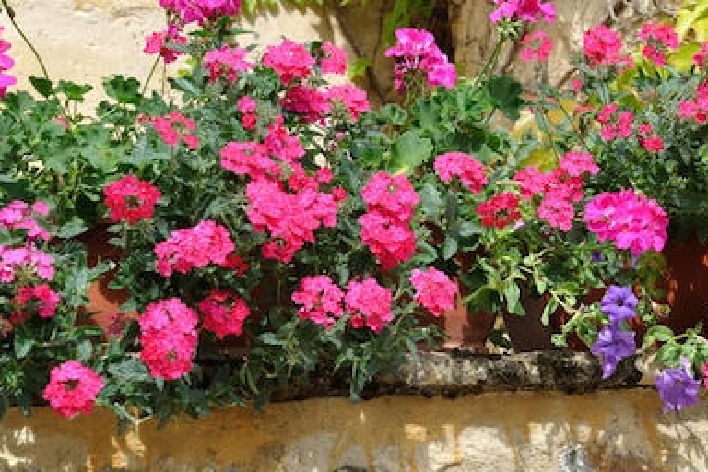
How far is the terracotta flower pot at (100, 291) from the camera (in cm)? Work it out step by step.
Opposite edges: (94, 229), (111, 332)
True size ≈ 14.3 cm
Apparent size = √((111 - 94)² + (332 - 229)²) = 104 px
Focal length ≈ 1490 px
Depth = focal length × true size / apparent size = 1490 × 14.3 / 104 = 204.9 cm
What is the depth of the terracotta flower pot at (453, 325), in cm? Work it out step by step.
Opposite edges: (422, 322), (493, 322)
True size ≈ 11.2 cm
Apparent size = 493 - 422 = 71 px
Depth = focal length × true size / apparent size = 1490 × 11.2 / 71 = 235.0 cm
